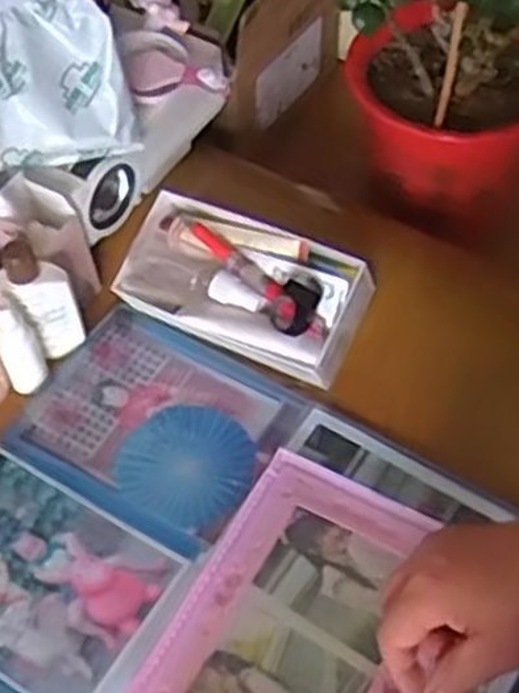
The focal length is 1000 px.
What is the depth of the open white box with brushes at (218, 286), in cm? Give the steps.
Edges: (137, 234), (356, 332)
True size ≈ 18.3 cm
Apparent size = √((356 − 137)² + (332 − 234)²) = 240 px
Depth = focal length × true size ÷ apparent size = 1000 × 18.3 ÷ 240 = 76.2 cm
